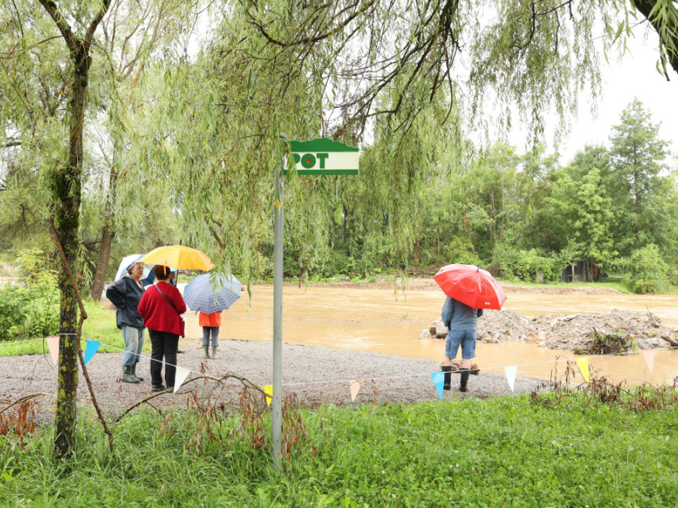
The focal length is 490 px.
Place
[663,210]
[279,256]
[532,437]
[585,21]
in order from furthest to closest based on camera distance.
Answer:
[663,210] → [585,21] → [532,437] → [279,256]

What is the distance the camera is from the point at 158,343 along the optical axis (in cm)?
578

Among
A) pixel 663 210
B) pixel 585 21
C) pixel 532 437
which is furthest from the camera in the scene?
pixel 663 210

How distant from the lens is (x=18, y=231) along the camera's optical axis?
15.5 m

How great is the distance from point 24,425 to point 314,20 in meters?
3.96

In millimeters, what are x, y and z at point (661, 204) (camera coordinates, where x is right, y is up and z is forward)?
(25193, 3901, 37956)

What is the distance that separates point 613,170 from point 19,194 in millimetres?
40363

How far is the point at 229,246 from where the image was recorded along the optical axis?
350cm

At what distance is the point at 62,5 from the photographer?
3.65 meters

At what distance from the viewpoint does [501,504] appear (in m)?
3.10

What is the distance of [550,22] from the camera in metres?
4.99

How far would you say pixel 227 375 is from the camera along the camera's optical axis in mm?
3880

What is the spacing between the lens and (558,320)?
15.1 meters

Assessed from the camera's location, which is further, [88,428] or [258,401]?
[258,401]

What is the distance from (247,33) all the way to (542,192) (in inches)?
1656

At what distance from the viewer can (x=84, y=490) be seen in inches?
120

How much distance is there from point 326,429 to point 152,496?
5.15 feet

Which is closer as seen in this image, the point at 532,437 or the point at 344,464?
the point at 344,464

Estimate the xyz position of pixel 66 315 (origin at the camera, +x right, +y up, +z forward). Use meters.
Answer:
(-1.90, -0.43, 3.38)

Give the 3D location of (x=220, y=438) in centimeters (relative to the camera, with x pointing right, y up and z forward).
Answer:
(-89, -138, 362)

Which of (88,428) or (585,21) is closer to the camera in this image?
(88,428)

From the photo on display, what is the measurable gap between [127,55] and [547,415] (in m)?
15.9

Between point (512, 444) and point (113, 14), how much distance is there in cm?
524
